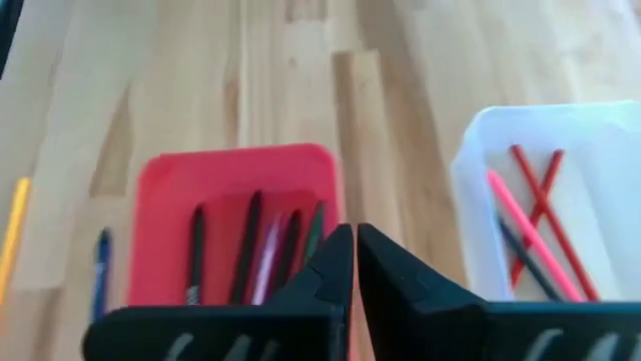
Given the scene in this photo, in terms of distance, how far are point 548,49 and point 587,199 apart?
0.154 meters

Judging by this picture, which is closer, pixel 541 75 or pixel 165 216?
pixel 165 216

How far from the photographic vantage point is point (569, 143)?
0.261m

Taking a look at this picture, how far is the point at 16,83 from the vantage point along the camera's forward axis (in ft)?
0.995

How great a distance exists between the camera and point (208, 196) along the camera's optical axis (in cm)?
26.0

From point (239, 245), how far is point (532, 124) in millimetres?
235

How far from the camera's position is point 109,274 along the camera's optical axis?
0.249m

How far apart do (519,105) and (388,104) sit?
0.396 ft

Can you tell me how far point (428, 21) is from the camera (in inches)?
12.87

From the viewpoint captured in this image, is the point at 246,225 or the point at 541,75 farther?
the point at 541,75

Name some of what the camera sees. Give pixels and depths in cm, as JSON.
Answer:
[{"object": "pink pencil", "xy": [268, 263], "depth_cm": 24.4}]

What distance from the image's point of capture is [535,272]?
0.799 ft

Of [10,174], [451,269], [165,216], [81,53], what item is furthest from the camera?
[81,53]

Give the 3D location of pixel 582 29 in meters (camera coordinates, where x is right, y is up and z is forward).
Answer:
(0.258, 0.152, 0.324)

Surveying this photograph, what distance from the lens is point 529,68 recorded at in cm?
30.9

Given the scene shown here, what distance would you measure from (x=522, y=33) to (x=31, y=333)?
0.495 meters

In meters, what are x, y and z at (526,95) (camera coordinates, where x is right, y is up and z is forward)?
(0.186, 0.079, 0.299)

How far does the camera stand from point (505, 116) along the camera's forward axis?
21.9 centimetres
